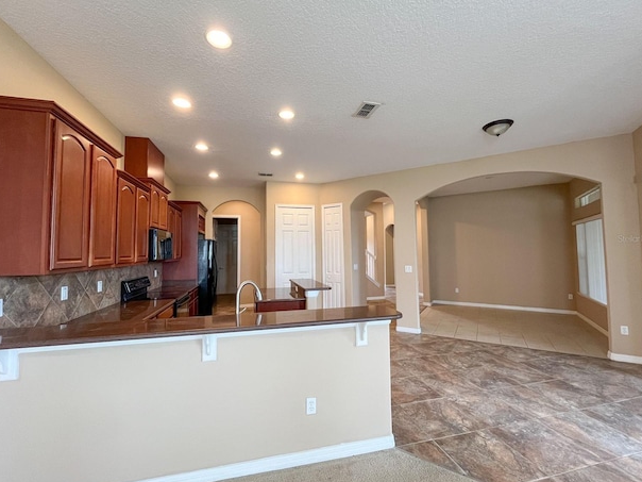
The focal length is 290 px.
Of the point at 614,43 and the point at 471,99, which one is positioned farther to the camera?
the point at 471,99

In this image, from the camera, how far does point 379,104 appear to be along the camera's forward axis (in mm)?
2909

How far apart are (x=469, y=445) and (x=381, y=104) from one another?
301cm

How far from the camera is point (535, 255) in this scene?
6830 mm

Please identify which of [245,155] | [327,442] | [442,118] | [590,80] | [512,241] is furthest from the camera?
[512,241]

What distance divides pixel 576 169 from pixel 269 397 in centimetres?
474

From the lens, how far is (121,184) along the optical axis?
9.06ft

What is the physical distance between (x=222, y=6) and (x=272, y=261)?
4.63 m

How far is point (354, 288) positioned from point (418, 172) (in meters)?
2.54

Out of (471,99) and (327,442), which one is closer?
(327,442)

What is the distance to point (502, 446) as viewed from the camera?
2.22 m

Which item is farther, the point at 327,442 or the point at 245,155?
the point at 245,155

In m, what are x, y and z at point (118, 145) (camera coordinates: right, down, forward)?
(-2.36, -1.12, 3.38)

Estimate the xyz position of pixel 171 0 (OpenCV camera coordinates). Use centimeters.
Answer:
(-85, -136, 164)

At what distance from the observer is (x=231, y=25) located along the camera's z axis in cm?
183

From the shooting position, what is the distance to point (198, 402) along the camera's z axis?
6.05 ft

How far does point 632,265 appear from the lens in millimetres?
3714

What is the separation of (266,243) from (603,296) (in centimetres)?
619

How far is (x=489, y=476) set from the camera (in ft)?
6.31

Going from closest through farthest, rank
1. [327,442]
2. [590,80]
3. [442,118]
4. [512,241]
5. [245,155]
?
1. [327,442]
2. [590,80]
3. [442,118]
4. [245,155]
5. [512,241]

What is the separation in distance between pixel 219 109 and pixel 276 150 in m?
1.33

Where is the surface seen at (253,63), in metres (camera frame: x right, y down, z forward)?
(-0.52, -1.36, 2.22)

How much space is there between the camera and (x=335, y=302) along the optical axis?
6036 mm
